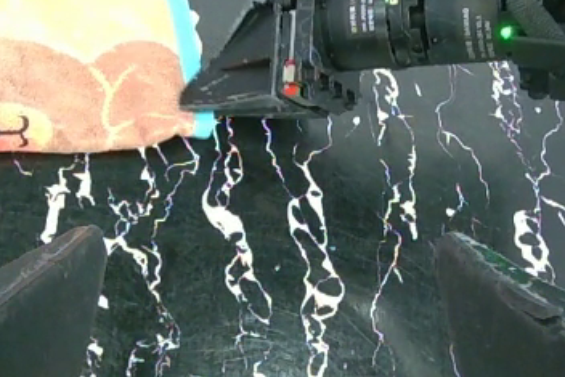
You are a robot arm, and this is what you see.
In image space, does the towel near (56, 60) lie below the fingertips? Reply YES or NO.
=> NO
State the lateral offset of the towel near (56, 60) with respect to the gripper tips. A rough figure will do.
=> left 5 in
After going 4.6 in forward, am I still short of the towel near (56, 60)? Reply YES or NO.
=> YES
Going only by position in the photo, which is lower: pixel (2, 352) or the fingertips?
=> pixel (2, 352)
